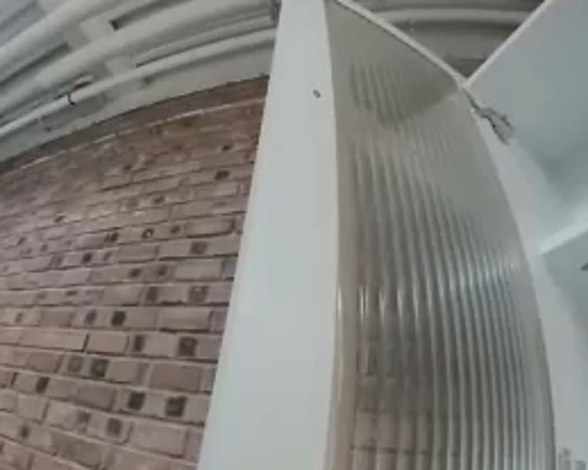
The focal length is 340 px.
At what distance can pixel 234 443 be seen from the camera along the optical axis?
0.100 meters

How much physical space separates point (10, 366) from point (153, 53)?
114.9 centimetres

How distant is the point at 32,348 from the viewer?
651 mm

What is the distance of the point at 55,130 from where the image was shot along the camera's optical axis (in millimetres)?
1400

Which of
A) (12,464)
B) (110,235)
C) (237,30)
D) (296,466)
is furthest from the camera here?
(237,30)

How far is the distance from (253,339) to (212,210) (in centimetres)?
73.4

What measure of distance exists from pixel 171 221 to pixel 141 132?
20.81 inches

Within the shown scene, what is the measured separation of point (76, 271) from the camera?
2.590 ft

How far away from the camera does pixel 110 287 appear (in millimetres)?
730

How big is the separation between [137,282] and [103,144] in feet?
2.467

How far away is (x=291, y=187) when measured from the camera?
16.8 cm

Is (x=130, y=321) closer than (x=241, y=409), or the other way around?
(x=241, y=409)

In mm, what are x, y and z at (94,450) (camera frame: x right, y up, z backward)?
(-365, -394, -478)

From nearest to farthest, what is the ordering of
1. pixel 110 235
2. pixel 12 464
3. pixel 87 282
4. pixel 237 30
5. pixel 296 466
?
1. pixel 296 466
2. pixel 12 464
3. pixel 87 282
4. pixel 110 235
5. pixel 237 30

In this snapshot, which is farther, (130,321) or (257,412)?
(130,321)

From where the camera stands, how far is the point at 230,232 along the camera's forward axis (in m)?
0.769

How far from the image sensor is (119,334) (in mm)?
639

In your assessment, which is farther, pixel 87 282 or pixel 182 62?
pixel 182 62

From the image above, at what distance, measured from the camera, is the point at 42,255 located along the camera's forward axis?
2.841ft

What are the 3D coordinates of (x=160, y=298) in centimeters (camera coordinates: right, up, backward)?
(-28.2, -12.8, -68.4)

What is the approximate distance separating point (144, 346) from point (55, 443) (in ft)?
0.946

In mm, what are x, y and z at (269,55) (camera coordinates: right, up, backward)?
(-64, 621, -1193)

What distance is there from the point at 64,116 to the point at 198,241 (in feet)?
3.728
